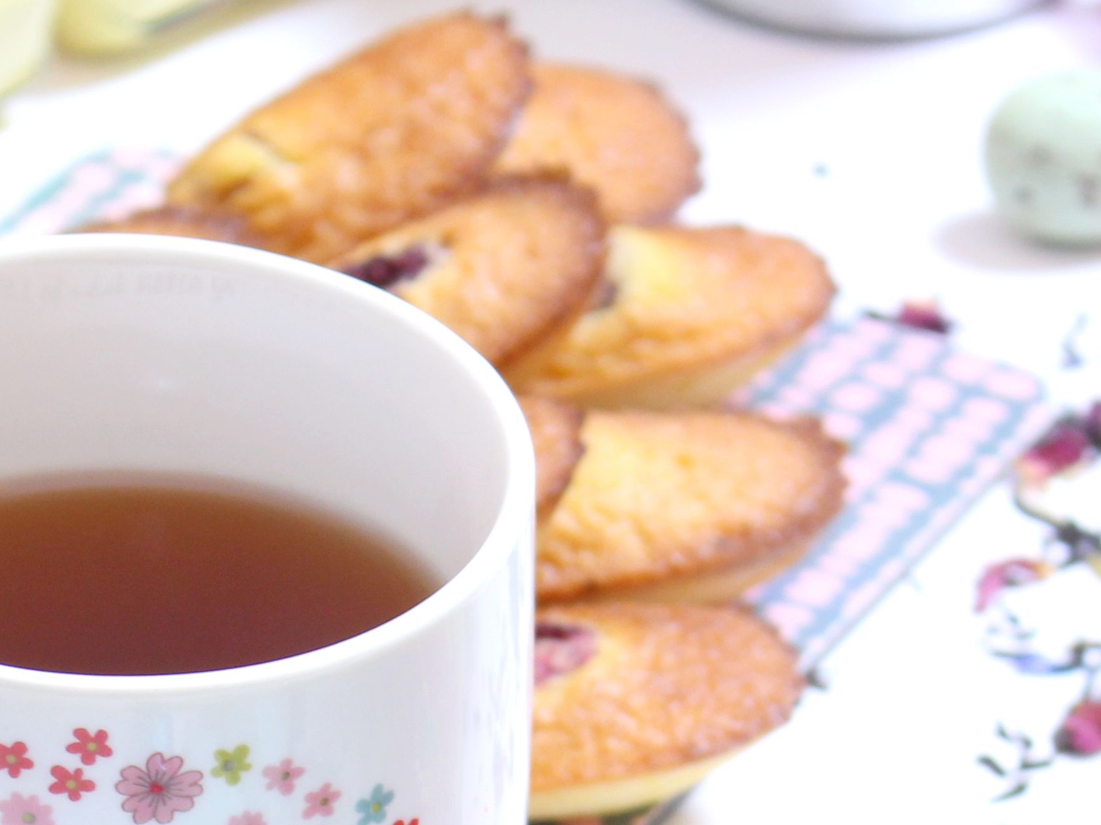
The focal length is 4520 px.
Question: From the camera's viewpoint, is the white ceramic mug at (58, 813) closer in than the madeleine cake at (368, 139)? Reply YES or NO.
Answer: YES.

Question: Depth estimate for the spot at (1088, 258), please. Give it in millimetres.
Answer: About 666 mm from the camera.

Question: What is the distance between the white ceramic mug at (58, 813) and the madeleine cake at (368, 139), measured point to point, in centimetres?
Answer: The distance is about 23.0 cm.

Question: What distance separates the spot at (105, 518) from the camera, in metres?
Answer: Maybe 0.481 m.

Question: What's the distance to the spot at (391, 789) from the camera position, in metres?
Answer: The camera is 0.431 m from the spot at (391, 789).

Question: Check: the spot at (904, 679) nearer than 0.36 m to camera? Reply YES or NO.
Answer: NO.

